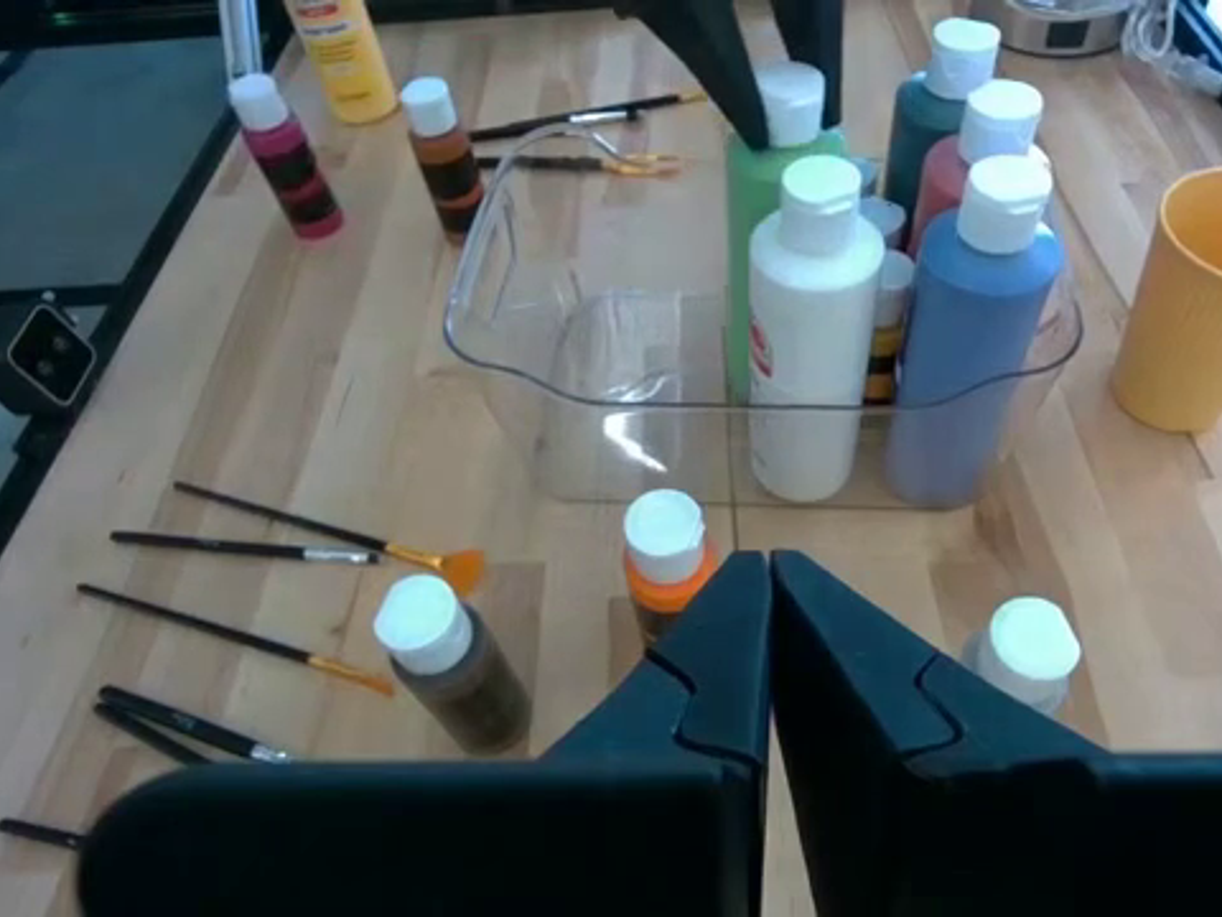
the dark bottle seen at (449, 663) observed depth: 10.5 inches
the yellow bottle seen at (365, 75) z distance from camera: 23.6 inches
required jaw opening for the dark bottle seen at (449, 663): 1.2 inches
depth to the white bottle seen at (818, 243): 11.0 inches
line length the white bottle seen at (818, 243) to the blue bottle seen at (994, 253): 2.4 inches
